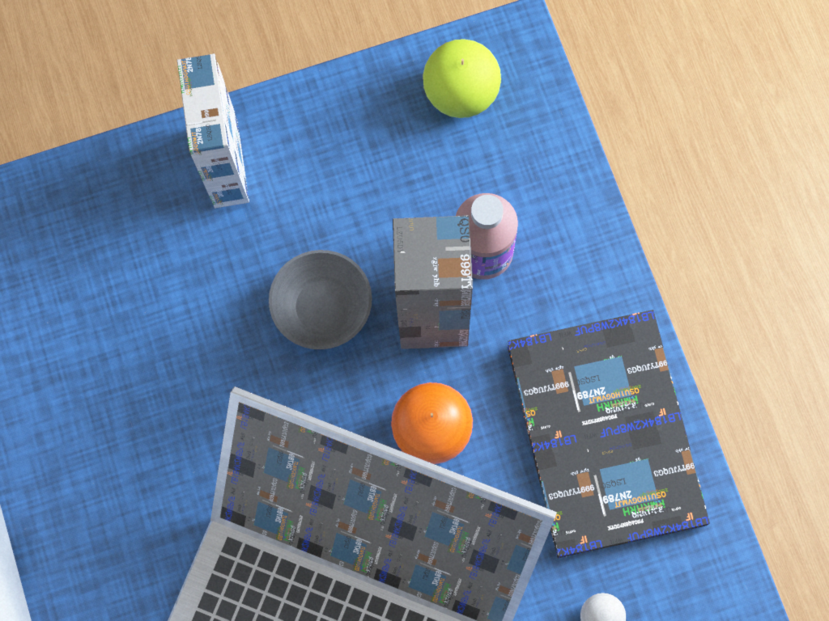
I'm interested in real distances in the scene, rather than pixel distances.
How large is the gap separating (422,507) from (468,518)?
43 mm

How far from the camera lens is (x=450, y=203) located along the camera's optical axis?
62.13 inches

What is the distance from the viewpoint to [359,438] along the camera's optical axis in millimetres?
1347

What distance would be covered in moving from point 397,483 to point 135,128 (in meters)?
0.507

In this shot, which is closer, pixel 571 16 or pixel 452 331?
pixel 452 331

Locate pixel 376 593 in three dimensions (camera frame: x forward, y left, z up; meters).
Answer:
(1.466, 0.037, -0.272)

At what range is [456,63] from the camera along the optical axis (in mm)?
1538

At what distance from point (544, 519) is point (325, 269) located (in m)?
0.374

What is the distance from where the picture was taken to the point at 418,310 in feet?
4.577

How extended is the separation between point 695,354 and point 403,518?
35.15 inches

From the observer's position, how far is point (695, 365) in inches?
85.39

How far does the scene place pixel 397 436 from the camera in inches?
57.66

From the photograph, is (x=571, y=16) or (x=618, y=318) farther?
(x=571, y=16)

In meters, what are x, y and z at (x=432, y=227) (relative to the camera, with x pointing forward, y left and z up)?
(1.342, -0.016, 0.073)

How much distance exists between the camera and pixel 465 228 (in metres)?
1.341

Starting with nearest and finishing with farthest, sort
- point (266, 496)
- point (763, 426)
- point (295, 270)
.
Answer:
1. point (266, 496)
2. point (295, 270)
3. point (763, 426)

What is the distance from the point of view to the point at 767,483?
212.4 centimetres
